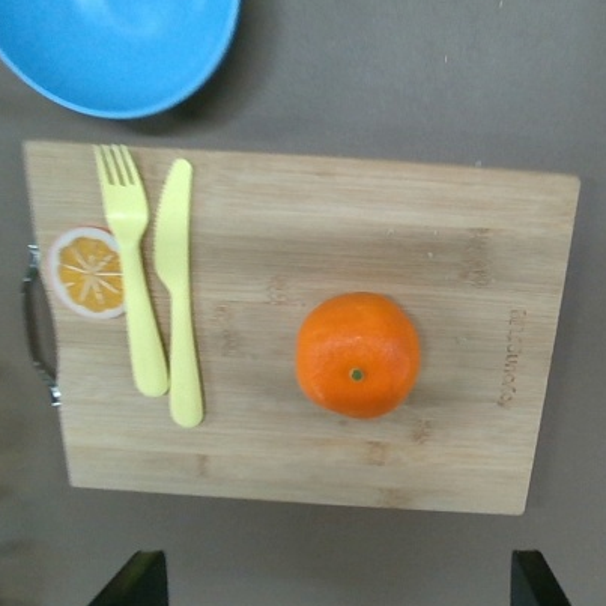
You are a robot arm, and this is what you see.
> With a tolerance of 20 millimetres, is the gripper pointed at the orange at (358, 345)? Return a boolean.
false
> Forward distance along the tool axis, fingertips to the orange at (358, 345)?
about 160 millimetres
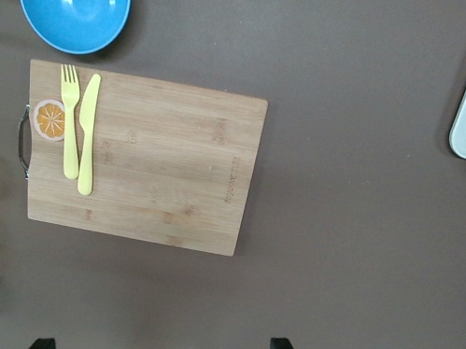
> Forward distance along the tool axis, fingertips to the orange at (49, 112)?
about 359 millimetres
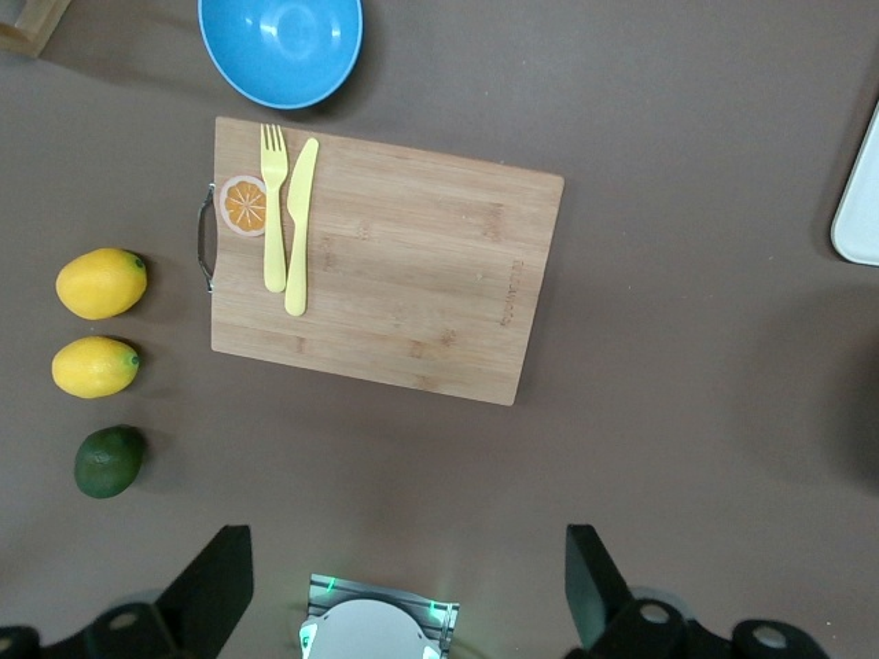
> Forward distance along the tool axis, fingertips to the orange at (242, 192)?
about 360 millimetres
